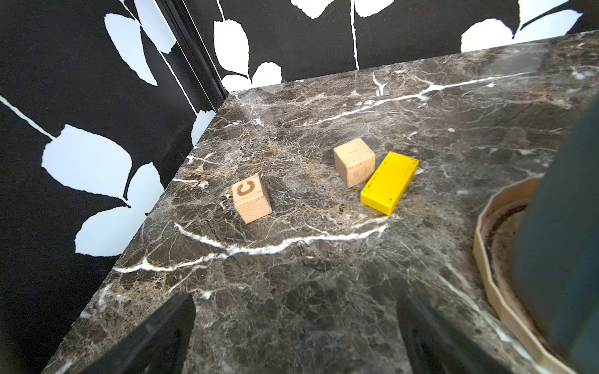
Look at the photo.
Question: By how much, and which way, is the yellow block off to the side of the gripper? (in cm) A rough figure will do. Positive means left.
Answer: -8

Question: Along the approach axis only, how far from the fingertips to the yellow block? (in cm) A rough figure will do.
Answer: 10

